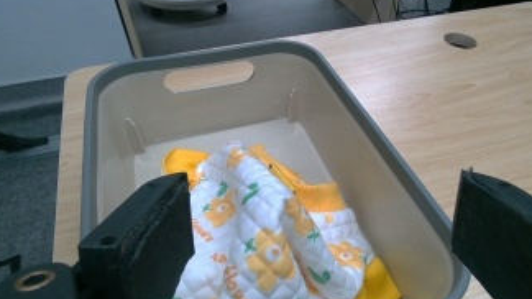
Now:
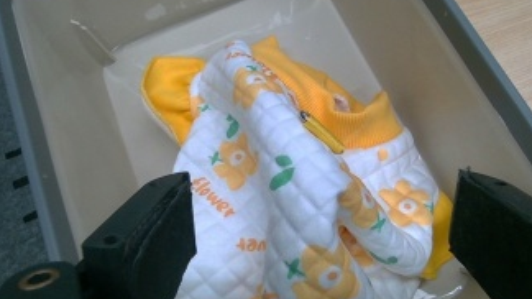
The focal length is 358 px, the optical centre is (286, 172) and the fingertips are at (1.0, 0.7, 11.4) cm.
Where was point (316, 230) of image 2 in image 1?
[268, 219]
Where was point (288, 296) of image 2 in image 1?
[242, 266]
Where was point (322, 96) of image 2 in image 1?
[290, 176]
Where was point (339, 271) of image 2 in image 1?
[280, 251]
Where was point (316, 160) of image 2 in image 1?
[274, 184]
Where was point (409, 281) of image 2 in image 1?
out of view
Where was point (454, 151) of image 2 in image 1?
[387, 231]
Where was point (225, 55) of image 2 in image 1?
[226, 144]
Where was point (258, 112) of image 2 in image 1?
[242, 166]
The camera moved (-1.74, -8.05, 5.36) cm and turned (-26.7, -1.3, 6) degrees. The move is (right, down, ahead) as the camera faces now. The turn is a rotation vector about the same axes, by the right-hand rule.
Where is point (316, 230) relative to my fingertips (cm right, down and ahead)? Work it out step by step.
Same point in image 1: (268, 219)
Lens distortion: small
Without the rotation = (268, 219) rotated by (26.7, 1.3, -6) degrees = (272, 49)
Parallax in y = 49 - 230 = -181 px
Pixels from centre = 49 - 172 = -123 px
Depth = (focal length * move down - pixels from centre * move ahead) / parallax = (358 * (-8.05) - (-123) * 5.36) / (-181) = (-2881.9 - (-659.28)) / (-181) = -2222.62 / (-181) = 12.3 cm
Right of the camera = (x - centre x) * depth / focal length = (316 - 286) * 12.3 / 358 = 1.0 cm
Down from the camera = (y - centre y) * depth / focal length = (230 - 172) * 12.3 / 358 = 2.0 cm
From the fingertips = (right, down, depth) - fingertips = (1.0, 2.0, 12.3) - (1.0, 0.7, 11.4) = (0.0, 1.3, 0.9) cm
If I closed now, would that point be between the fingertips? maybe
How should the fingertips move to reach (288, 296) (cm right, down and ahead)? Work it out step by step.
Same point in image 1: (242, 266)
Lens distortion: small
Without the rotation = (242, 266) rotated by (26.7, 1.3, -6) degrees = (252, 100)
Parallax in y = 100 - 296 = -196 px
Pixels from centre = 100 - 172 = -72 px
Depth = (focal length * move down - pixels from centre * move ahead) / parallax = (358 * (-8.05) - (-72) * 5.36) / (-196) = (-2881.9 - (-385.92)) / (-196) = -2495.98 / (-196) = 12.7 cm
Right of the camera = (x - centre x) * depth / focal length = (288 - 286) * 12.7 / 358 = 0.1 cm
Down from the camera = (y - centre y) * depth / focal length = (296 - 172) * 12.7 / 358 = 4.4 cm
From the fingertips = (right, down, depth) - fingertips = (0.1, 4.4, 12.7) - (1.0, 0.7, 11.4) = (-0.9, 3.7, 1.3) cm
If I closed now, would that point be between the fingertips? no
